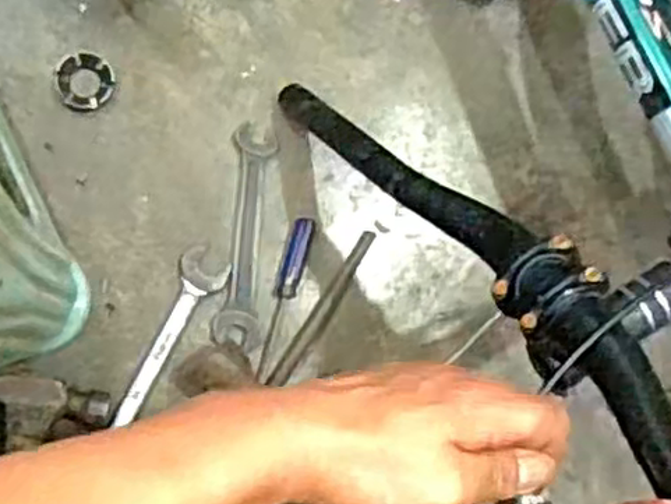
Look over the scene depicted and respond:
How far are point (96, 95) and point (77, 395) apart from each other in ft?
0.69

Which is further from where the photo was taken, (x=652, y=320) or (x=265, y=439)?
(x=652, y=320)

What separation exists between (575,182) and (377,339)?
0.636 ft

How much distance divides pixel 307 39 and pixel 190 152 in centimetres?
12.2

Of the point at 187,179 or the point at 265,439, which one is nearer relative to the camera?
the point at 265,439

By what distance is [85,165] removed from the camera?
61.9 cm

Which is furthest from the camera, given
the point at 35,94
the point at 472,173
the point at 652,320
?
the point at 472,173

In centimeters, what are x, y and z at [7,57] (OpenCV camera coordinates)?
(-23.3, -13.8, 61.6)

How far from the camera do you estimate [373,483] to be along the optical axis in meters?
0.36

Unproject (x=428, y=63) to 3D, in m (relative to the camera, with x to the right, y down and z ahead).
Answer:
(0.069, -0.141, 0.678)

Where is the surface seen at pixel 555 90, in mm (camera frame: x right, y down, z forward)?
(167, -123, 701)

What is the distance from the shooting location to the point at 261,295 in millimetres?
627

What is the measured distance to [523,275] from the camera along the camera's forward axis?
0.47 m

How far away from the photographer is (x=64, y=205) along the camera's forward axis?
2.009 feet

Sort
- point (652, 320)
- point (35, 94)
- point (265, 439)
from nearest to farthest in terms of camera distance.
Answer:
1. point (265, 439)
2. point (652, 320)
3. point (35, 94)

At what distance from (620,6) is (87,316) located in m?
0.39

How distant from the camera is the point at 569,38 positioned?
707 millimetres

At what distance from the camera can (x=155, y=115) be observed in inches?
24.80

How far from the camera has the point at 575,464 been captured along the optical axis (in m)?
0.68

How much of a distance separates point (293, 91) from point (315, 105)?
0.04 metres

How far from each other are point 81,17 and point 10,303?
0.844ft

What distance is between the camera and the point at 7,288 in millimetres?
449

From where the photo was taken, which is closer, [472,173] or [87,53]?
[87,53]
